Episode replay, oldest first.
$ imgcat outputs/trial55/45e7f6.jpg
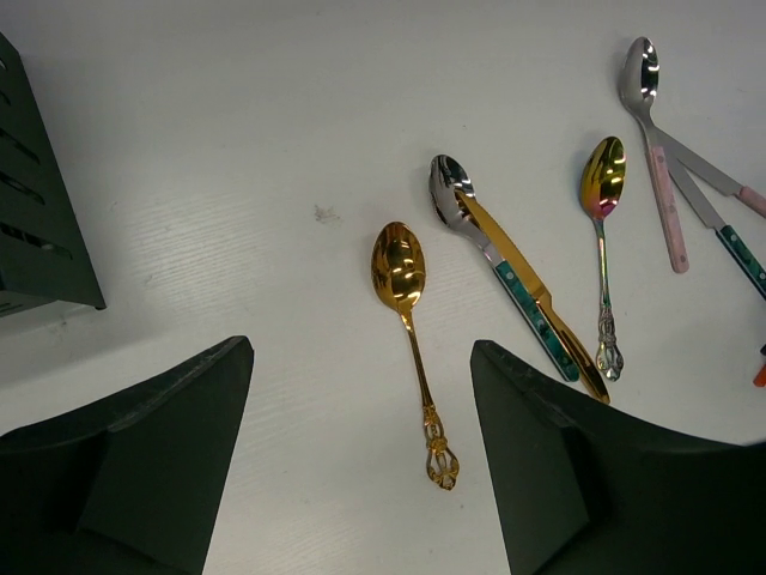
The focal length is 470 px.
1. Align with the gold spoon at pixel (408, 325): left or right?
right
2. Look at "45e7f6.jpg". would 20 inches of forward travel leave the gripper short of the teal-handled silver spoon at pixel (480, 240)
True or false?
False
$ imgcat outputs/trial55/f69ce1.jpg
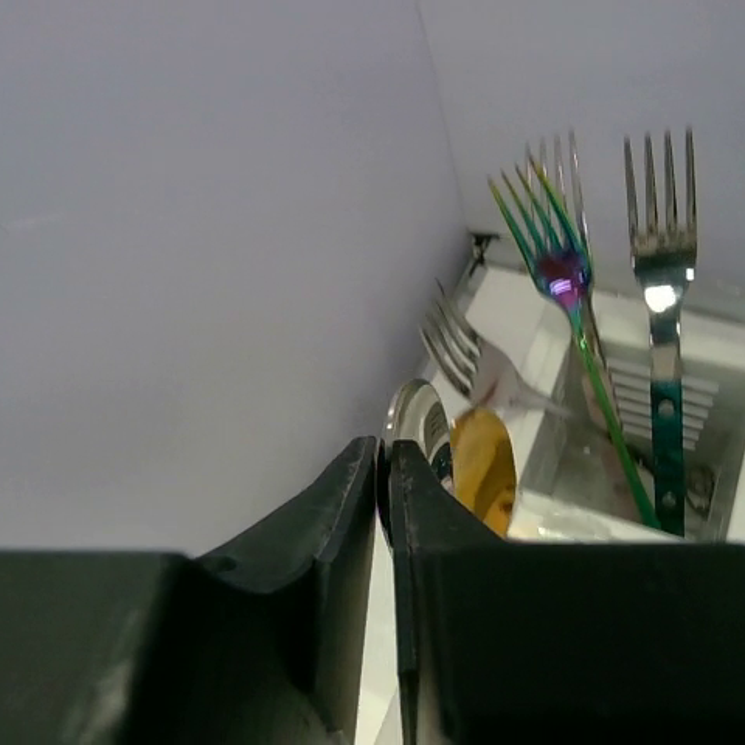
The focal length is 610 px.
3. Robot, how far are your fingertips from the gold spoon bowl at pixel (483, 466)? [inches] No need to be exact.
2
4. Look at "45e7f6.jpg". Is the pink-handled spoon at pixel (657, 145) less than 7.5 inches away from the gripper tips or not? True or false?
False
